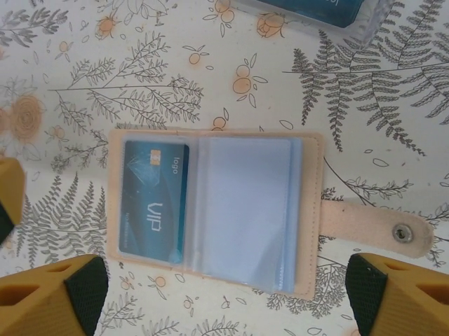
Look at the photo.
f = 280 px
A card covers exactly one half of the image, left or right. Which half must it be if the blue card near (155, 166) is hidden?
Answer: Left.
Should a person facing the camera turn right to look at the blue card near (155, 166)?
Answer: Yes.
